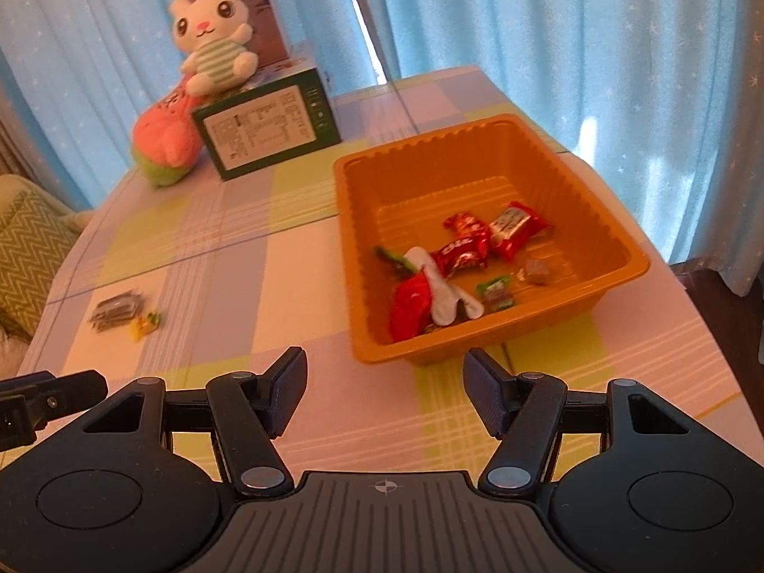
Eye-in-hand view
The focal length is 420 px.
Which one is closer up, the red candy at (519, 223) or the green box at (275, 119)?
the red candy
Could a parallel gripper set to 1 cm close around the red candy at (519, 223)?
no
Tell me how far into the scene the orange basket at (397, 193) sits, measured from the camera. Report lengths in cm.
47.1 cm
